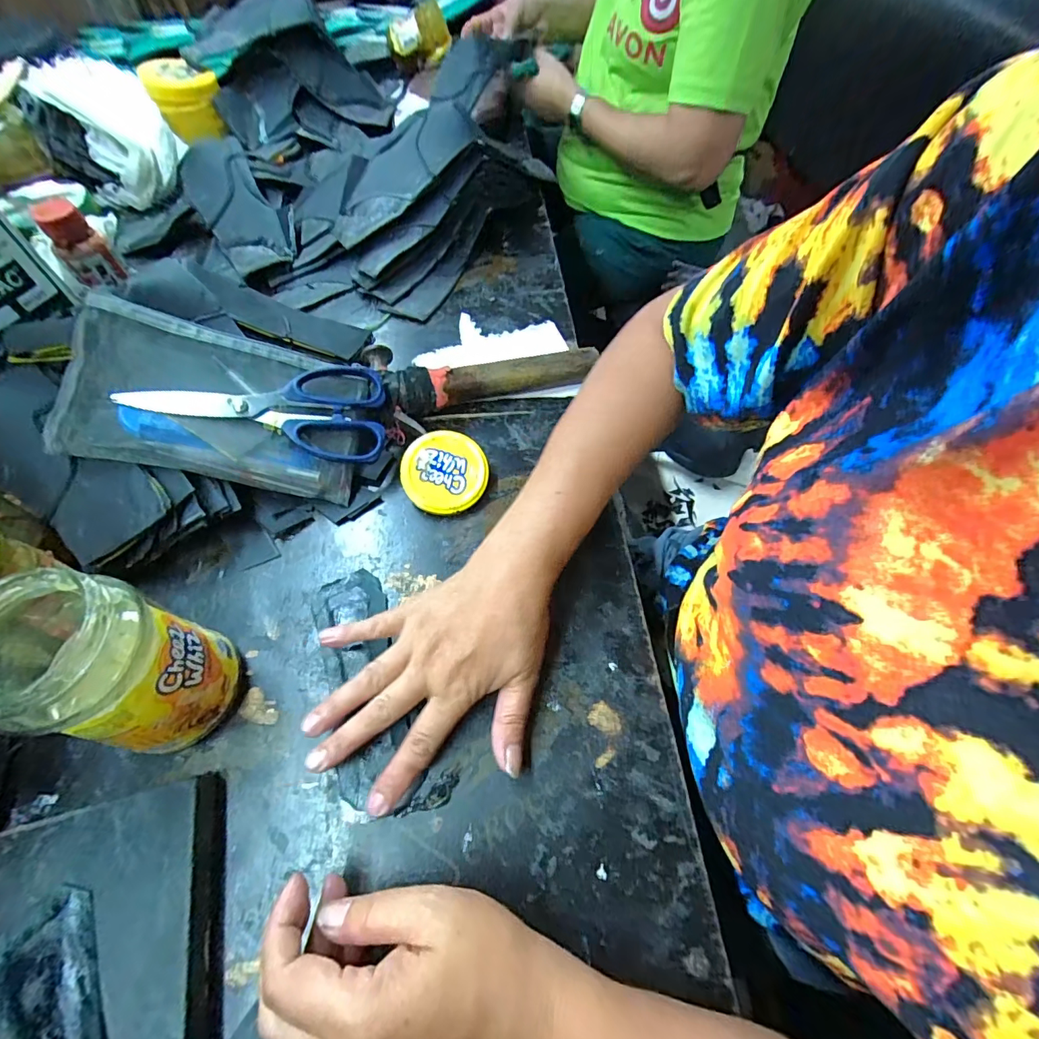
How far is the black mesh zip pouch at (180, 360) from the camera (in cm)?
38.0
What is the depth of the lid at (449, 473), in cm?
40.1
